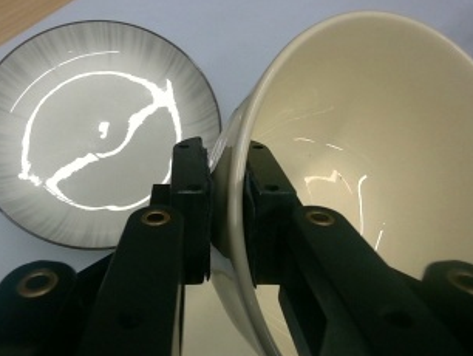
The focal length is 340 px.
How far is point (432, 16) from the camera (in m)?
0.353
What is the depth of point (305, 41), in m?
0.105
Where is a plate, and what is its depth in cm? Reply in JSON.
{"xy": [95, 96], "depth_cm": 27.8}
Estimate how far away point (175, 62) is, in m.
0.274
